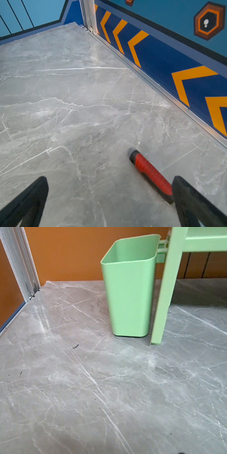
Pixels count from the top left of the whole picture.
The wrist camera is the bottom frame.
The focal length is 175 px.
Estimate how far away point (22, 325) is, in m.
0.33
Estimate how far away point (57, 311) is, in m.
0.34
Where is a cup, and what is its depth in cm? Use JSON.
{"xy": [129, 287], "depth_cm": 20.3}
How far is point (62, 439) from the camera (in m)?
0.18
